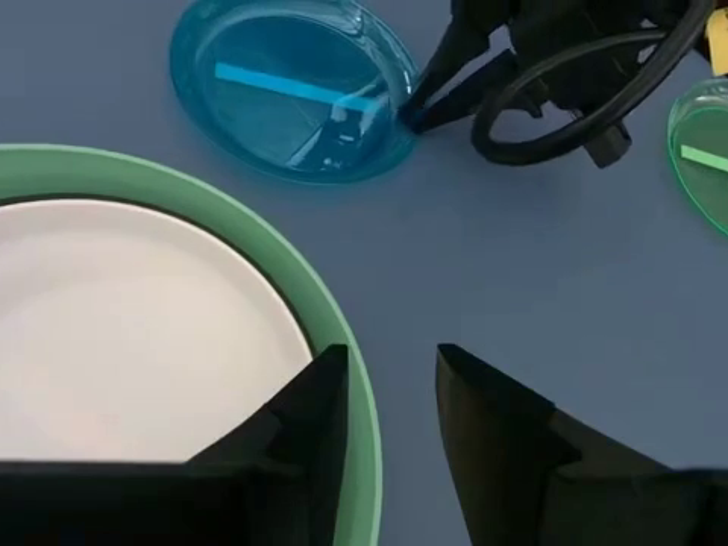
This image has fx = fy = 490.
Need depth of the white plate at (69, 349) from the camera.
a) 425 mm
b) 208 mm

b

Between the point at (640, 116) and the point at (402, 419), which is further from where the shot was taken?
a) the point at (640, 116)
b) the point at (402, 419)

a

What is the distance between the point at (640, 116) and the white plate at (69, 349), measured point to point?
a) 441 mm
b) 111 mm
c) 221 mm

a

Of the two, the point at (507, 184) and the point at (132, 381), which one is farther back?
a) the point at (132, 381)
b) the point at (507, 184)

b

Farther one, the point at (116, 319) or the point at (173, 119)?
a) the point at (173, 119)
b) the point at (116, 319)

a

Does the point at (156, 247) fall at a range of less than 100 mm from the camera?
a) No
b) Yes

a

